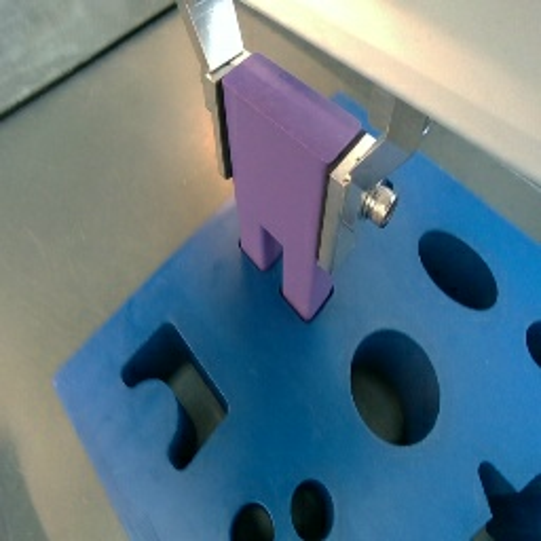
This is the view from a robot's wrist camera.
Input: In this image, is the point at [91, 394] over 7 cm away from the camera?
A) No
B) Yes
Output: B) Yes
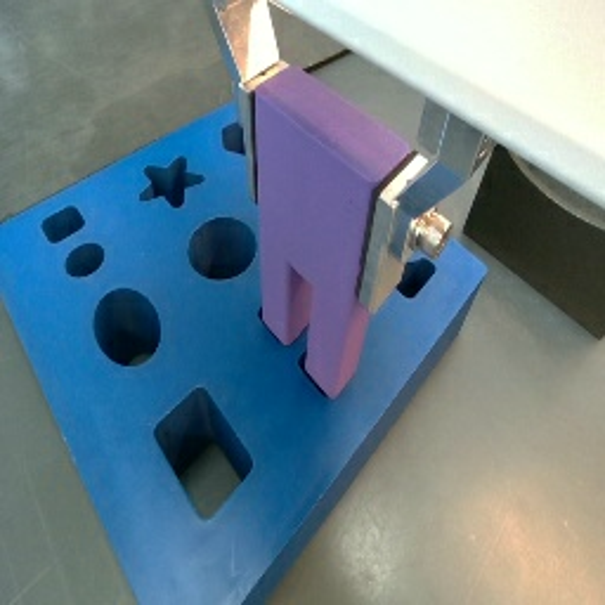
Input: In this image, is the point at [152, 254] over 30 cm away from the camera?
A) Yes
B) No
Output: B) No
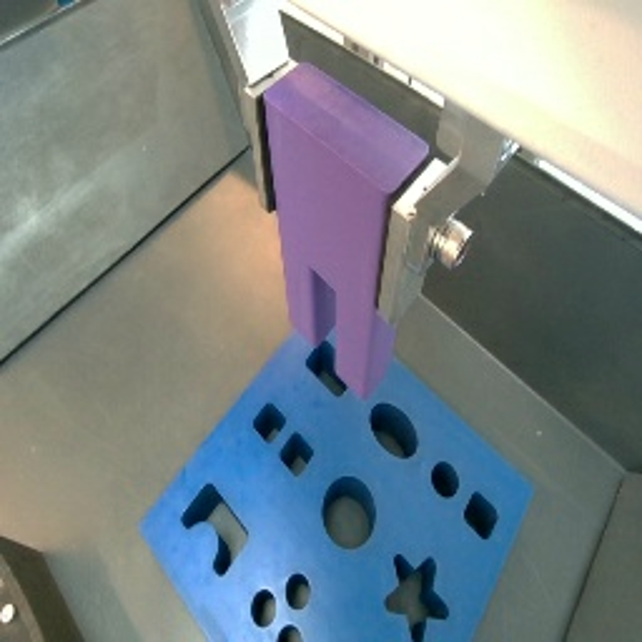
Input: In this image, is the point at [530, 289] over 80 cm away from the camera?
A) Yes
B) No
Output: B) No
